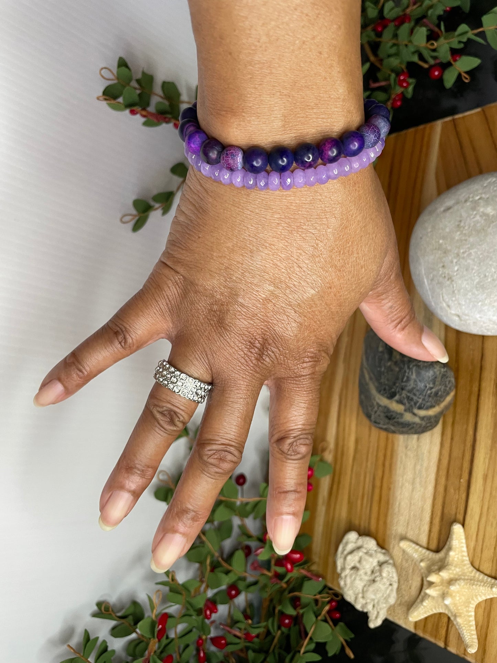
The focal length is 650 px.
Which is closer to the camera if you compare the purple agate bracelet at (286,176) and the gray stone at (403,389)? -> purple agate bracelet
Which is closer to the camera if you compare the silver ring at (181,382) and the beaded bracelet at (283,157)? -> beaded bracelet
how wide would u say the gray stone at (403,389) is
Report lengths in millimetres. Number only. -> 37
Along whichever side is longest, how long is the purple agate bracelet at (286,176)? Report lengths in millimetres. Number only. -> 62
Compute the real length of the silver ring at (181,382). Report lengths in millimetres. Number only. -> 22
Longest side of the beaded bracelet at (283,157) — how long? Report lengths in millimetres. Number only. -> 65
